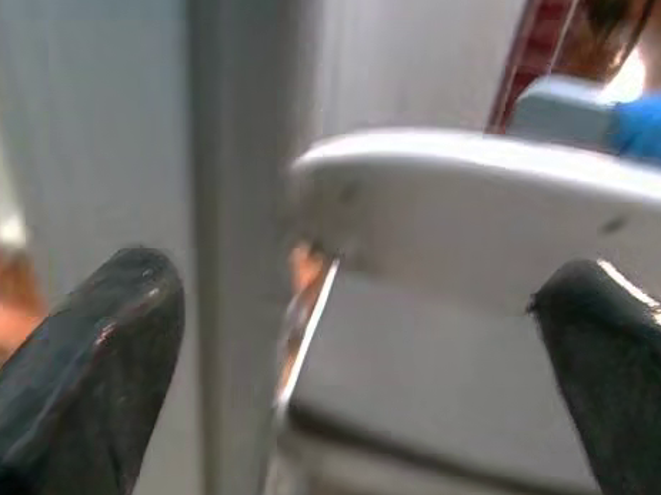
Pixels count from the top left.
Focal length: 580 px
Question: Which is at a greater distance from the camera, the spot at <514, 4> or the spot at <146, 357>?
Answer: spot at <514, 4>

Question: What's the z-distance of the spot at <517, 12> from the camera, in meters? Just the number.
Answer: 0.829

Question: Need the closer of the spot at <157, 106> and the spot at <626, 432> to the camera.
Answer: spot at <626, 432>

Question: What's the range from the camera to the spot at <32, 170>, in meters? Just the number.
Answer: 0.231

